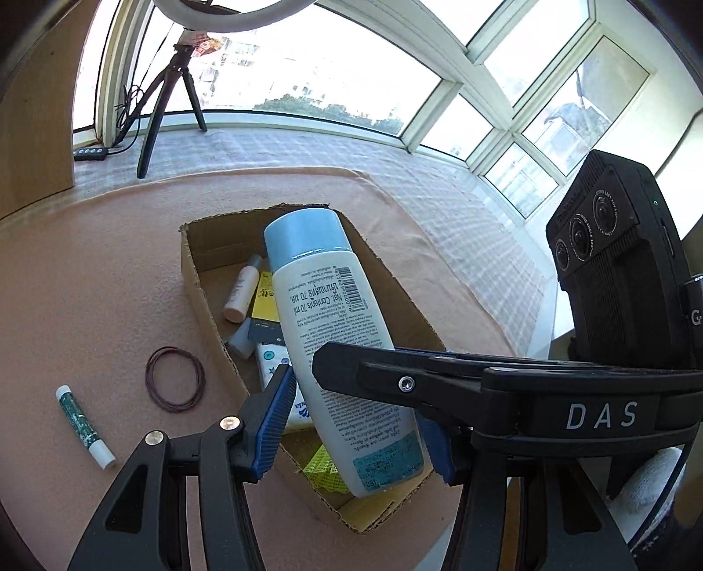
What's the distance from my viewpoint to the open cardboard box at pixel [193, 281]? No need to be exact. The camera sees the open cardboard box at pixel [193, 281] at a depth of 16 centimeters.
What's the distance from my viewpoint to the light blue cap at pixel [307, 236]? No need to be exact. The camera sees the light blue cap at pixel [307, 236] at a depth of 13 centimeters.
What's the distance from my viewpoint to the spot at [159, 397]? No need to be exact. The camera sees the spot at [159, 397] at a depth of 16 centimeters.
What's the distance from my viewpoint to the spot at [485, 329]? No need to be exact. The camera sees the spot at [485, 329] at a depth of 42 centimeters.
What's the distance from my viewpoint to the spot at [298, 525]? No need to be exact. The camera sees the spot at [298, 525] at a depth of 15 centimeters.
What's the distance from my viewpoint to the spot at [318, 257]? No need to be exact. The camera sees the spot at [318, 257] at a depth of 12 centimeters.
